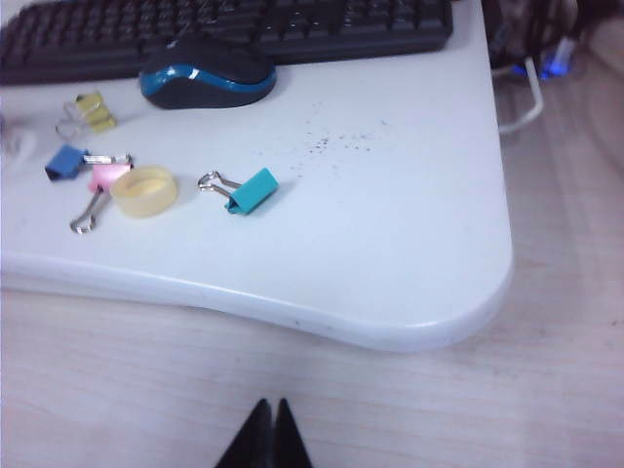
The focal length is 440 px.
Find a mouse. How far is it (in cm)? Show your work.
Pixel: (198, 72)
Endpoints: (140, 73), (275, 73)
Apparent size = 275 - 140 = 135 px
Physical size ≈ 9.3 cm
Distance = focal length · physical size / apparent size = 440 · 9.3 / 135 = 30.3 cm
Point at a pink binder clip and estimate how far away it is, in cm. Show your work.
Pixel: (104, 173)
Endpoints: (73, 230), (114, 164)
Apparent size = √((114 - 73)² + (230 - 164)²) = 78 px
Physical size ≈ 4.6 cm
Distance = focal length · physical size / apparent size = 440 · 4.6 / 78 = 25.9 cm
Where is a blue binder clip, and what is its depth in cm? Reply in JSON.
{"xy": [250, 194], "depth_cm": 22.3}
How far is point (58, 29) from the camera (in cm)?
41.9
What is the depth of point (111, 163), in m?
0.28
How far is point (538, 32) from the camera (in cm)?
39.3
